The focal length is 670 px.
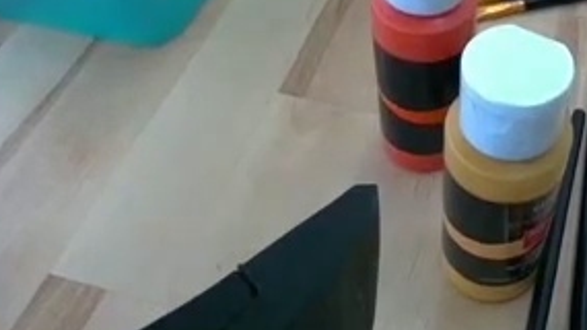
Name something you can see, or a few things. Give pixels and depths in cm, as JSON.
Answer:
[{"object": "ochre bottle", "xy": [505, 166], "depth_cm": 16.7}]

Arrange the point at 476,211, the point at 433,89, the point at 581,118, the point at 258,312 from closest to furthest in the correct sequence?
the point at 258,312 → the point at 476,211 → the point at 433,89 → the point at 581,118

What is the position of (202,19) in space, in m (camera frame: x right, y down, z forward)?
(-0.040, -0.066, 0.313)

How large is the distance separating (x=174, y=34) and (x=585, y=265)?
0.671 ft

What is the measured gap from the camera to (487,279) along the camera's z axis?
0.698 feet

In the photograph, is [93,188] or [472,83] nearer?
[472,83]

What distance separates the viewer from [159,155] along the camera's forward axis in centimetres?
27.7

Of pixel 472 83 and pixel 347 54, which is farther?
pixel 347 54

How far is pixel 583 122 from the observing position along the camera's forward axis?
0.25 metres

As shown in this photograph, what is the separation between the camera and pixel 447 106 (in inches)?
8.87

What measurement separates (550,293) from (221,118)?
0.14 m

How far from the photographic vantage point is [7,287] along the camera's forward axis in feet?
0.86

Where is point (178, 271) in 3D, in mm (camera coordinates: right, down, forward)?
(-38, 36, 251)

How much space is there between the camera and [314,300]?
2.83 inches

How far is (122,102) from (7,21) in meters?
0.09

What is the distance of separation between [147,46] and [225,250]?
4.38 inches

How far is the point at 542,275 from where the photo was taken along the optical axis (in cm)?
22.3

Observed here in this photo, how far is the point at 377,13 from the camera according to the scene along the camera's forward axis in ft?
0.67
